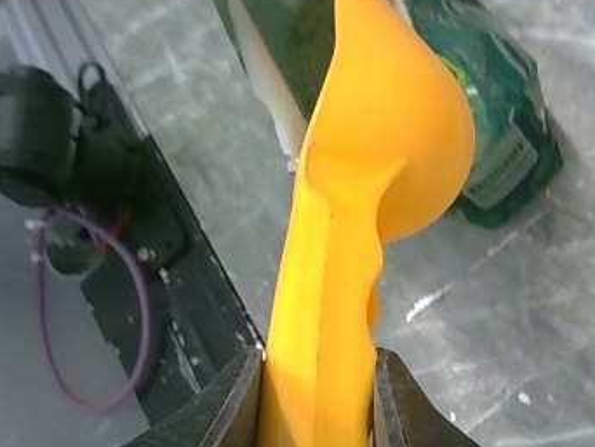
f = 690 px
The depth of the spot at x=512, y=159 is 37.8cm.
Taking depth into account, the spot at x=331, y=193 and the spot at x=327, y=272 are 2.4cm apart.
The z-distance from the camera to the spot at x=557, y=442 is 37.6cm.
